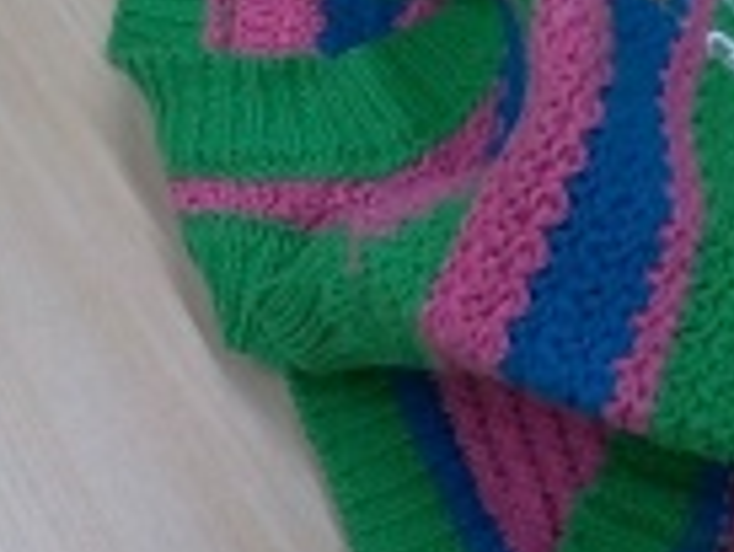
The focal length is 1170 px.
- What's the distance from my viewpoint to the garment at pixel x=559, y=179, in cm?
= 15.8
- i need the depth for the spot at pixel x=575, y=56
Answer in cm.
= 16.7
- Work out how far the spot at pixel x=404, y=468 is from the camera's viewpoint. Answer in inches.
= 7.6
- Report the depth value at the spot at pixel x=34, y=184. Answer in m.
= 0.231
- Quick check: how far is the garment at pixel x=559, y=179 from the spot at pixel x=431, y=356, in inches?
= 1.2
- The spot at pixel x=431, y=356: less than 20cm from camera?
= yes
